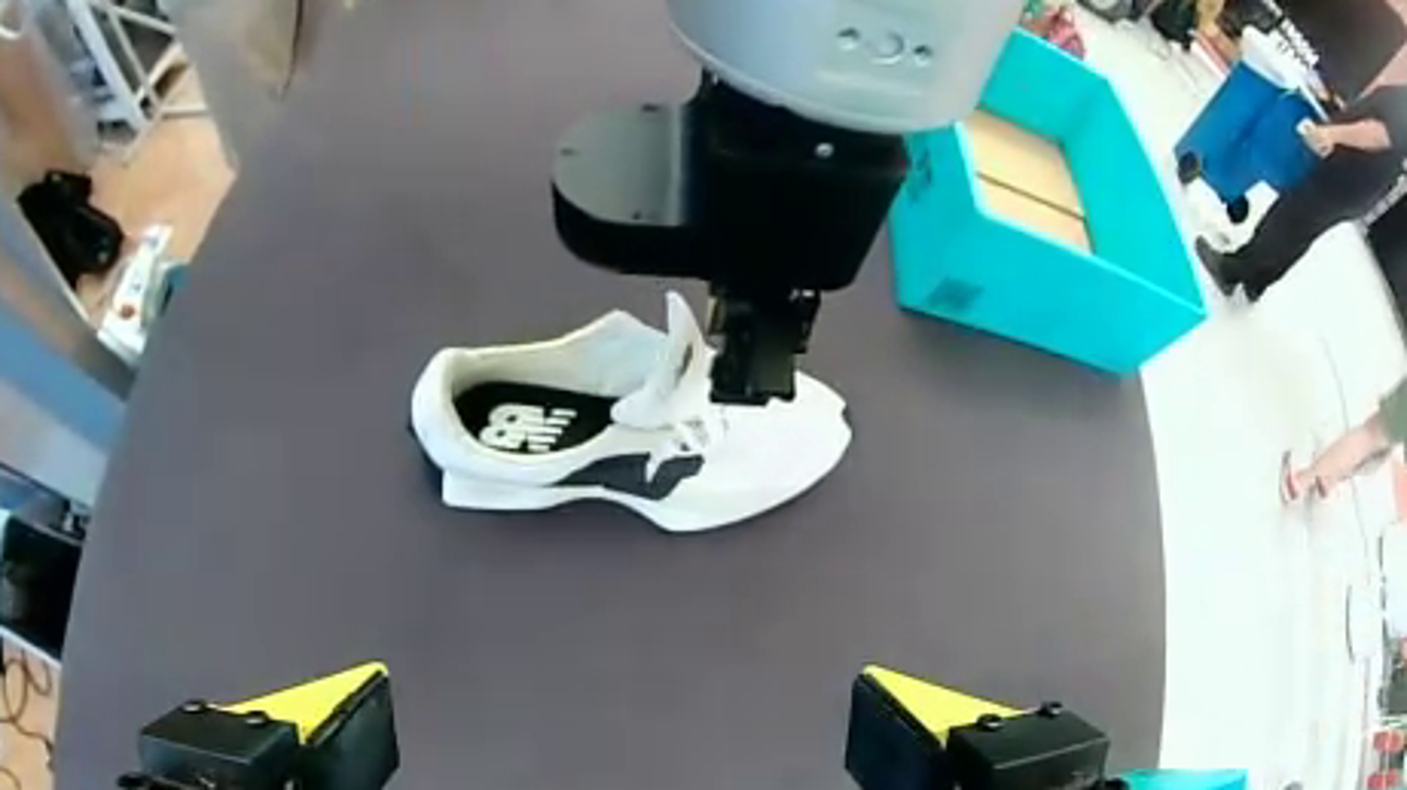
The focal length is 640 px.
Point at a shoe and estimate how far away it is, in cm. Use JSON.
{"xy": [630, 431], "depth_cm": 36.2}
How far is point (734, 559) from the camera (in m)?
0.440
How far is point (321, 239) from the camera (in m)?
0.497
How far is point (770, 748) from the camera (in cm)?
39.7
